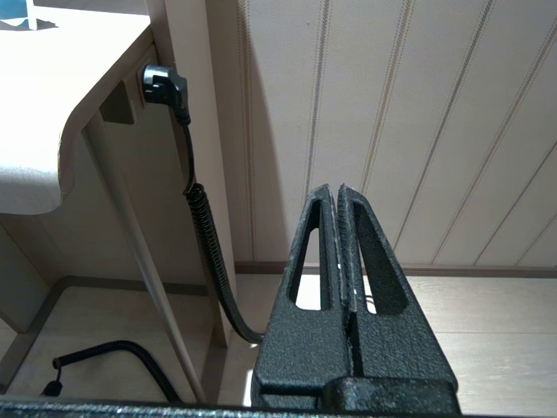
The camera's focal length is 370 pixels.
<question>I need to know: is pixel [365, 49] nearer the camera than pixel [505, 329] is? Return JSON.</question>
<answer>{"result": true}</answer>
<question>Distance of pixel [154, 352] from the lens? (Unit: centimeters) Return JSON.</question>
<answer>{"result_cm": 102.7}</answer>
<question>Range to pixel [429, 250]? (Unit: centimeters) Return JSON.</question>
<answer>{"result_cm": 103.3}</answer>
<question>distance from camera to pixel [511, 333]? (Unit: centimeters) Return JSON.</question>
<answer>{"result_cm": 98.1}</answer>
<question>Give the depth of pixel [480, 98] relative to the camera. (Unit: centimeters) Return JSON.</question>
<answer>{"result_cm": 65.6}</answer>
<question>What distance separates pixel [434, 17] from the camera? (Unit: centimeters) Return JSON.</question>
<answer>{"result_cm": 55.3}</answer>
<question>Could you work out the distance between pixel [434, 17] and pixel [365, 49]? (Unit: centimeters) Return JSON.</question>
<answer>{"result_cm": 11.1}</answer>
